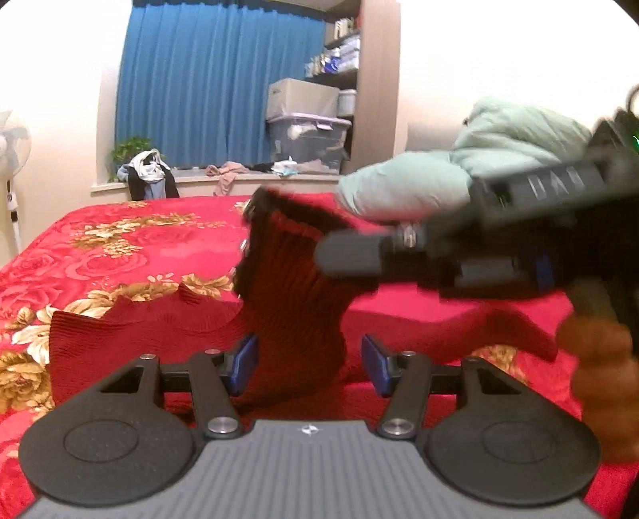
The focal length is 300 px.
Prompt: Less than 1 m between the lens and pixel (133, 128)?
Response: no

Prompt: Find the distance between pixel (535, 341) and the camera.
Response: About 0.41 m from the camera.

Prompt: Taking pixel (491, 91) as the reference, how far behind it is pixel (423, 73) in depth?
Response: 0.49 m more distance.

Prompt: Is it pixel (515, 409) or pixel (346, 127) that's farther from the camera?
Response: The farther one is pixel (346, 127).

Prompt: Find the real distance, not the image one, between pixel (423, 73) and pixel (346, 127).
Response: Close to 0.86 m.

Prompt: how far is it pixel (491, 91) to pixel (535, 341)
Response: That's roughly 1.94 m.

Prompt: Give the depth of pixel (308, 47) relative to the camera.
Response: Depth: 2.51 m.

